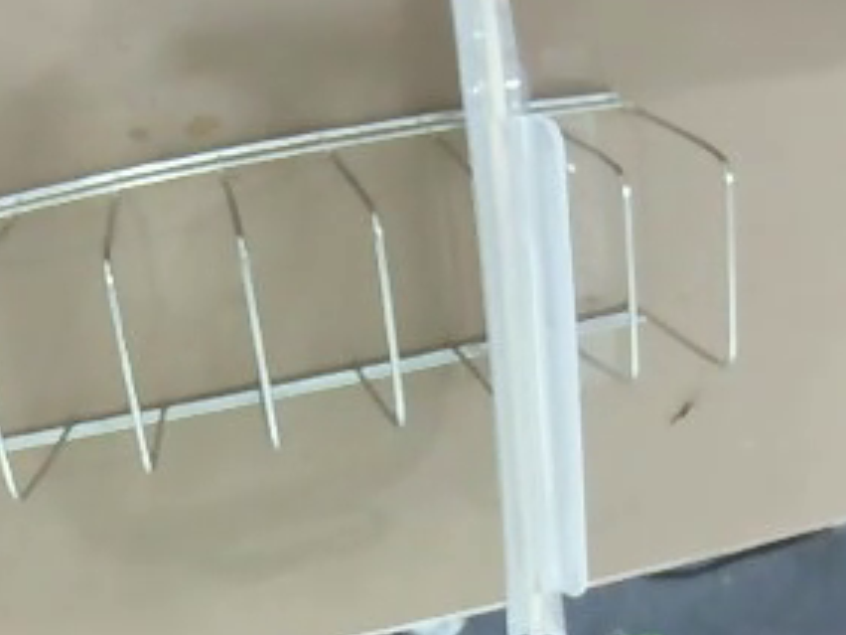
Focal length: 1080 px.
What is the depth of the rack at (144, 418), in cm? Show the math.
Physical span ≈ 11.4 cm
Edge pixels: (91, 176), (148, 472)
Span in pixels = √((148 - 91)² + (472 - 176)²) = 301 px
Distance from the camera = focal length · physical span / span in pixels = 1080 · 11.4 / 301 = 40.9 cm
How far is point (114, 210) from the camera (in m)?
0.382
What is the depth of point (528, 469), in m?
0.267
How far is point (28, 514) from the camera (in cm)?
42.0
